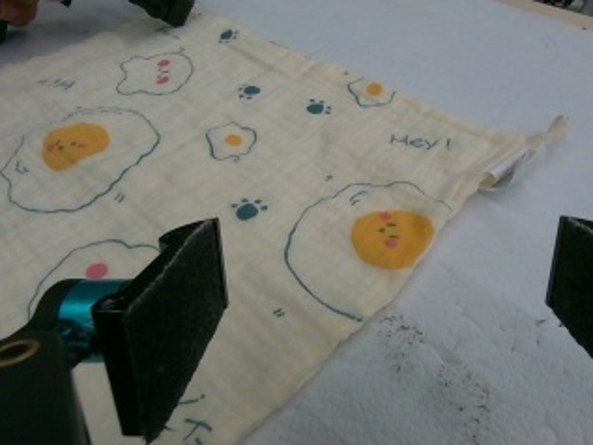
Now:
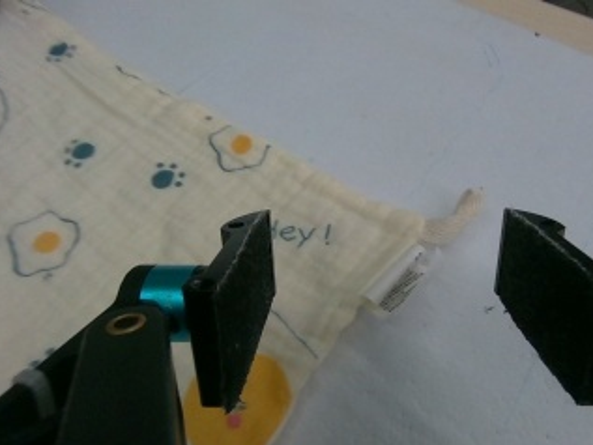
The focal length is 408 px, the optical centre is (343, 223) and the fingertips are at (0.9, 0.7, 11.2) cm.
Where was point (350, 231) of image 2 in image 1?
[466, 142]
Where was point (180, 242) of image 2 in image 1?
[334, 144]
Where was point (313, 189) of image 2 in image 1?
[433, 118]
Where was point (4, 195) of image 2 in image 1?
[198, 113]
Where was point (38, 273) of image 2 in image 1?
[229, 158]
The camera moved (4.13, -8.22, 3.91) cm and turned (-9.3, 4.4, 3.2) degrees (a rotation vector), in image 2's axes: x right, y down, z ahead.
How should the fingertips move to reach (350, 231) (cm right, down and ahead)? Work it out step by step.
Same point in image 1: (466, 142)
Lens distortion: small
With the camera's turn undone = (466, 142) rotated by (9.3, -4.4, -3.2) degrees = (431, 66)
Shift in y = 66 - 231 = -165 px
Pixels from centre = 66 - 223 = -157 px
Depth = (focal length * move down - pixels from centre * move ahead) / shift = (408 * (-8.22) - (-157) * 3.91) / (-165) = (-3353.76 - (-613.87)) / (-165) = -2739.89 / (-165) = 16.6 cm
Right of the camera = (x - centre x) * depth / focal length = (350 - 343) * 16.6 / 408 = 0.3 cm
Down from the camera = (y - centre y) * depth / focal length = (231 - 223) * 16.6 / 408 = 0.3 cm
Offset = (right, down, depth) - fingertips = (0.3, 0.3, 16.6) - (0.9, 0.7, 11.2) = (-0.6, -0.4, 5.4) cm
Is that point where the fingertips would close? no
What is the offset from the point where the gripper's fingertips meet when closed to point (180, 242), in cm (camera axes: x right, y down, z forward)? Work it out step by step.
Same point in image 1: (334, 144)
Lens distortion: small
With the camera's turn undone = (334, 144) rotated by (9.3, -4.4, -3.2) degrees = (295, 73)
Shift in y = 73 - 242 = -169 px
Pixels from centre = 73 - 223 = -150 px
Depth = (focal length * move down - pixels from centre * move ahead) / shift = (408 * (-8.22) - (-150) * 3.91) / (-169) = (-3353.76 - (-586.5)) / (-169) = -2767.26 / (-169) = 16.4 cm
Right of the camera = (x - centre x) * depth / focal length = (180 - 343) * 16.4 / 408 = -6.6 cm
Down from the camera = (y - centre y) * depth / focal length = (242 - 223) * 16.4 / 408 = 0.8 cm
Offset = (right, down, depth) - fingertips = (-6.6, 0.8, 16.4) - (0.9, 0.7, 11.2) = (-7.5, 0.1, 5.2) cm
Is that point where the fingertips would close? no
